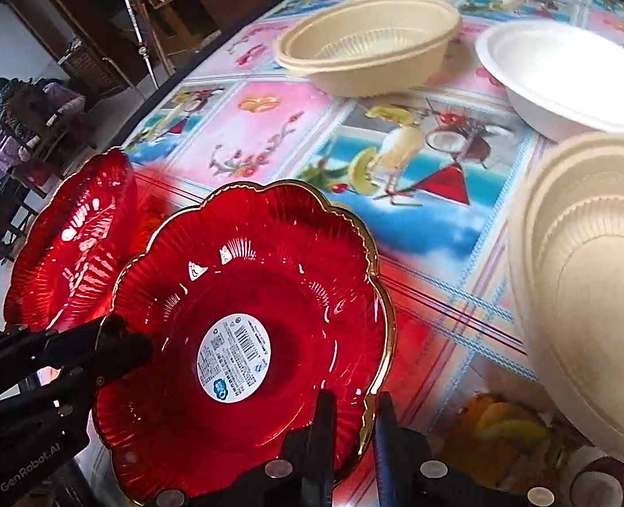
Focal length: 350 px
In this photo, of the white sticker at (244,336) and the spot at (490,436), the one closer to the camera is the spot at (490,436).
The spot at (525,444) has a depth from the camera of 11.0 cm.
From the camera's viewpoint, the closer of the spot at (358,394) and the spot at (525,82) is the spot at (358,394).
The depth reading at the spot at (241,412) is 14.7 cm.
